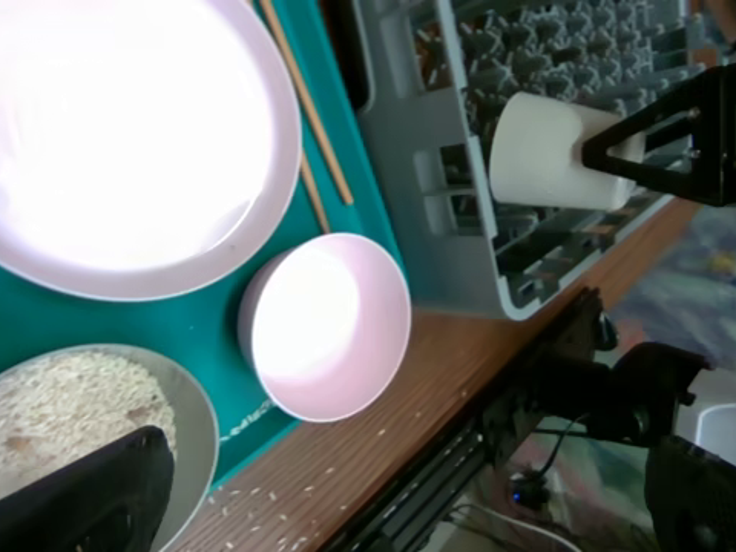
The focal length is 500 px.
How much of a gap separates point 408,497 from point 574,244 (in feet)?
0.855

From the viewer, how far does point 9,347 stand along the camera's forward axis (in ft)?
0.838

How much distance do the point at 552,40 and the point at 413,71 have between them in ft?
0.791

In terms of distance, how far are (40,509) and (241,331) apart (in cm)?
24.6

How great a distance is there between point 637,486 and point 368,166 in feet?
4.056

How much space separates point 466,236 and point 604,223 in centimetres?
19.6

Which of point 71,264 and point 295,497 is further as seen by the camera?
point 295,497

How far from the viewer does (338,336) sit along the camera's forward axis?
36.6 cm

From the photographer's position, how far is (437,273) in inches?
14.60

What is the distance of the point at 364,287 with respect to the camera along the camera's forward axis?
36.1 cm

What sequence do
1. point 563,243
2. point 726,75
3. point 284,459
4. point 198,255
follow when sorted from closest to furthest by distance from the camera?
point 726,75 < point 198,255 < point 284,459 < point 563,243

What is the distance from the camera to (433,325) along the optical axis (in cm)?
43.2

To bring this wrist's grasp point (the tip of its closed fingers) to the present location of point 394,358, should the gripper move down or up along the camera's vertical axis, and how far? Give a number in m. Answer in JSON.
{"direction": "down", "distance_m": 0.023}

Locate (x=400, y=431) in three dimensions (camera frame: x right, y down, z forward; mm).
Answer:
(28, 131, 419)

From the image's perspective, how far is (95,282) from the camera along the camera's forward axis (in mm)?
264

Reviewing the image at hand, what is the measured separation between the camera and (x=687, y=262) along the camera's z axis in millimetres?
848

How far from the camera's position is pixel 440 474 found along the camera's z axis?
428 mm

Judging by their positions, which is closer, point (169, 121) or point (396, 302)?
point (169, 121)

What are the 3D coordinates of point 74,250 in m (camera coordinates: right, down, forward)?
(-0.149, -0.013, 0.266)

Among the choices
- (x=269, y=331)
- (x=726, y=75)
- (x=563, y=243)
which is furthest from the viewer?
(x=563, y=243)

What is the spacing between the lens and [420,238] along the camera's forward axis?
37.0 cm

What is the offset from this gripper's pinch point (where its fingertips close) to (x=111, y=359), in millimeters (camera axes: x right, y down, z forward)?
(-142, 10, 179)

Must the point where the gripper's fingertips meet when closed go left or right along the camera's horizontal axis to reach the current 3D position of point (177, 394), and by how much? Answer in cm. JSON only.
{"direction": "left", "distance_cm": 11.2}

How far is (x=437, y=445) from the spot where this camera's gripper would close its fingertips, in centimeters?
36.2

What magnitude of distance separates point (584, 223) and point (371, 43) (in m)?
0.267

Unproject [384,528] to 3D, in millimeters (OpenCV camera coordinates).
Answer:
(14, 205, 402)

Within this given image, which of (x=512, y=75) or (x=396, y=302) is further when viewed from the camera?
(x=512, y=75)
